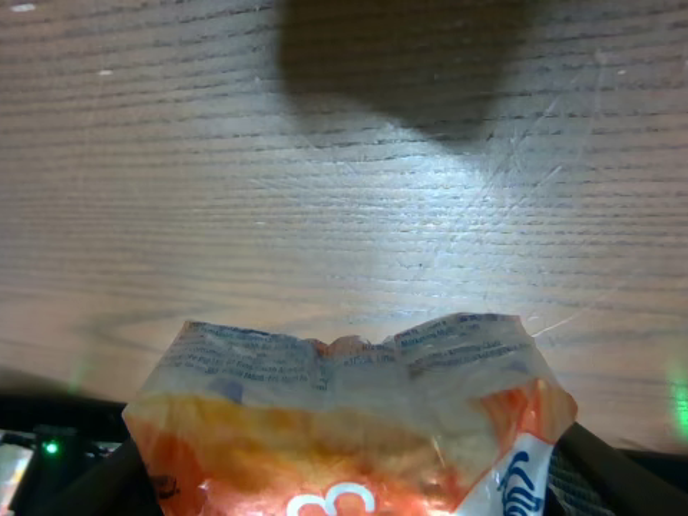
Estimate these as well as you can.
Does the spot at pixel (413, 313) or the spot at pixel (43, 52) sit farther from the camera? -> The spot at pixel (413, 313).
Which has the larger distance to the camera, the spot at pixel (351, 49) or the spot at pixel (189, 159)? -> The spot at pixel (189, 159).
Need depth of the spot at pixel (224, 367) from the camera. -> 2.9 inches.
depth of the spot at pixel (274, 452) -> 2.5 inches.
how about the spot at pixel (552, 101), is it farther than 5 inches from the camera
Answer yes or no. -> No.
